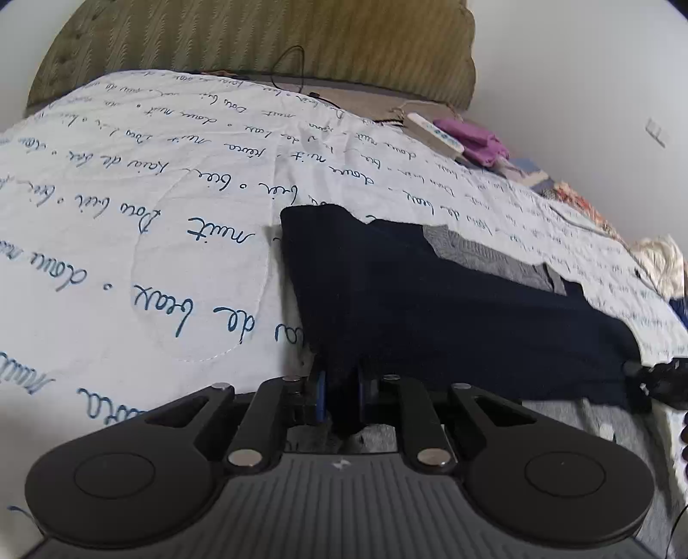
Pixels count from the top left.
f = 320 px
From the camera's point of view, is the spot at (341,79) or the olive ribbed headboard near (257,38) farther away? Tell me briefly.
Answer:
The spot at (341,79) is deeper.
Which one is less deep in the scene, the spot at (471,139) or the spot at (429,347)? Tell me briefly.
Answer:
The spot at (429,347), I think.
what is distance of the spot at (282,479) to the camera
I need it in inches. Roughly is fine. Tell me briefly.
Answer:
The spot at (282,479) sits about 2 inches away.
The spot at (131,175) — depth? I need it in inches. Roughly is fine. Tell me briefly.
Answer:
Maybe 8 inches.
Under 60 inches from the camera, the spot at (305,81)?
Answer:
Yes.
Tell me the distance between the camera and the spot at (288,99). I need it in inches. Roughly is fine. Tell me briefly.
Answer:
16 inches, roughly.
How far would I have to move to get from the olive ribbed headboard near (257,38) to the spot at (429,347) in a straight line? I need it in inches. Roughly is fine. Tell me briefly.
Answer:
Just about 32 inches.
